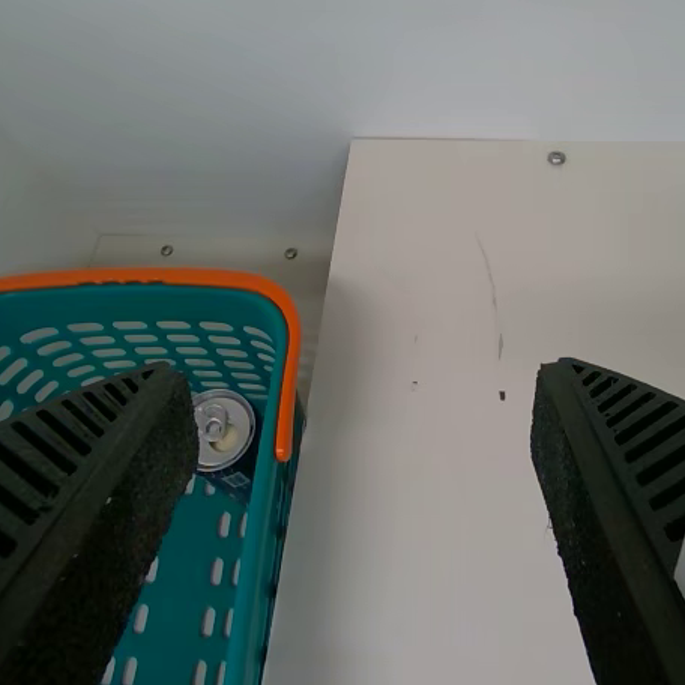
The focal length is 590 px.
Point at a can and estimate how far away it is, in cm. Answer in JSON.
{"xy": [224, 428], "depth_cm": 36.8}
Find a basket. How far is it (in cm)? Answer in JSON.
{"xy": [286, 380], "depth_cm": 32.3}
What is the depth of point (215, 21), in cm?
40.5
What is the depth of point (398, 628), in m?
0.325
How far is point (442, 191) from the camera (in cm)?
46.0
